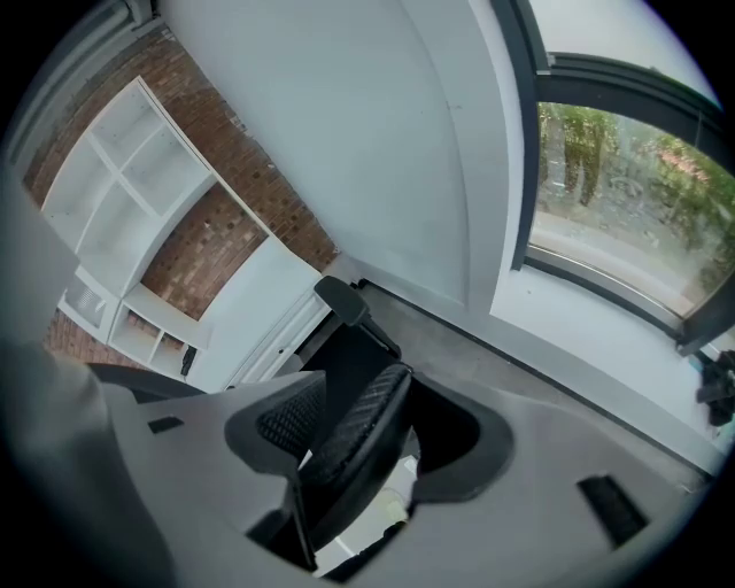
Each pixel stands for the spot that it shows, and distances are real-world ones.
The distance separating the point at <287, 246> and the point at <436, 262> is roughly 37.2 in.
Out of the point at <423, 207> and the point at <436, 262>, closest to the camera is the point at <423, 207>.
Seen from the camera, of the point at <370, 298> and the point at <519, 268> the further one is the point at <370, 298>.
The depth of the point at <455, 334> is 37.1 in.
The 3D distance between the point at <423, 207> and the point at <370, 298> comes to 40.1 in.
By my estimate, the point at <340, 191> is 25.6 in from the camera.
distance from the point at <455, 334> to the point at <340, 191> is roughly 37.8 in
